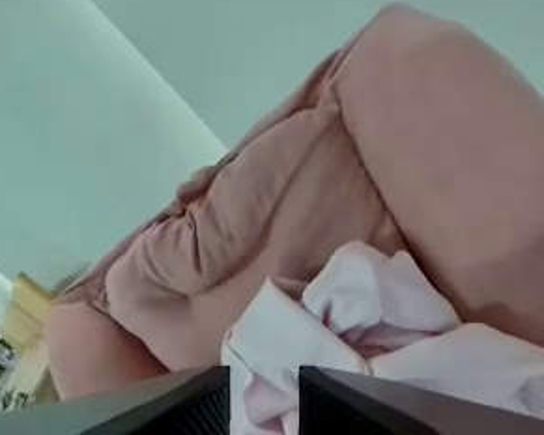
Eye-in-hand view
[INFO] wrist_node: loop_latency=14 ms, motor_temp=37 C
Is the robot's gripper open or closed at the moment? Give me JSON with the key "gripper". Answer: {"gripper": "open"}
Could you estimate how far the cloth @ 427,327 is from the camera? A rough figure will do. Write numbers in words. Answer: One hundred eighty-eight millimetres.
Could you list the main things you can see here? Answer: Pink cushioned seat, pale cloth, wall, gripper fingers
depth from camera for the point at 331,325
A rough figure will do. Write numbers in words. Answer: One hundred ninety-seven millimetres.
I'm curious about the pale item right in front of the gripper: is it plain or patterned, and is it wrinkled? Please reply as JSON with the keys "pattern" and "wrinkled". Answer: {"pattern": "plain", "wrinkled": true}
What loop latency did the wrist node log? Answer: The wrist node logged a loop latency of 14 ms.
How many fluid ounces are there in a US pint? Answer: 16 fluid ounces
